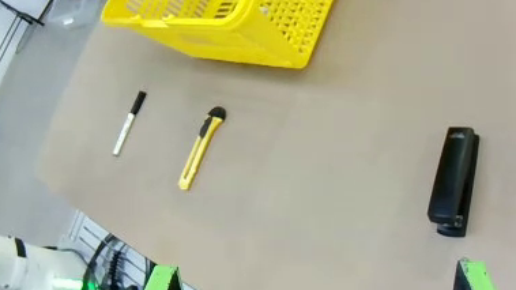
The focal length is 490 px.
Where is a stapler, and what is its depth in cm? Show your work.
Pixel: (455, 179)
Edges: (435, 178), (473, 184)
Size in the image = √((473 − 435)² + (184 − 178)²) = 38 px
Physical size ≈ 4.2 cm
Distance = focal length × physical size ÷ size in the image = 490 × 4.2 ÷ 38 = 54.2 cm
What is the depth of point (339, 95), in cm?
68.2
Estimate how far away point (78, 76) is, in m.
1.132
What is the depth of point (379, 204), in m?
0.588
